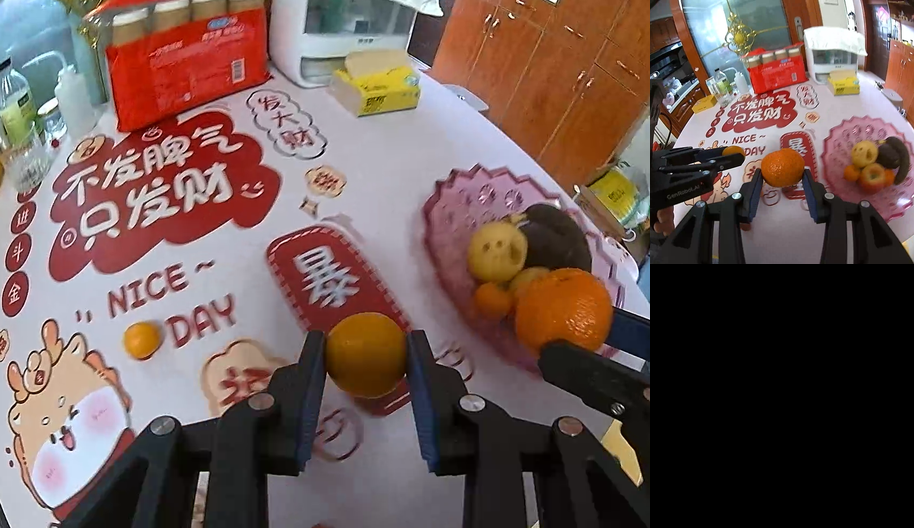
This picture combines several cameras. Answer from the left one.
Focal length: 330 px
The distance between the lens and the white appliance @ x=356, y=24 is 46cm.
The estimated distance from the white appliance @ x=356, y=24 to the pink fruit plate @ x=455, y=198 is 38cm.
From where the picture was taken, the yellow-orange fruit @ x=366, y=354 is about 11cm away.
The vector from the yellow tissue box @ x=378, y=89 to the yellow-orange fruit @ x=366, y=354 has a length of 49cm.
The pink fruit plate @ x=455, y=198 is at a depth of 34cm.
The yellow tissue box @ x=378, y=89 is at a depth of 48cm.
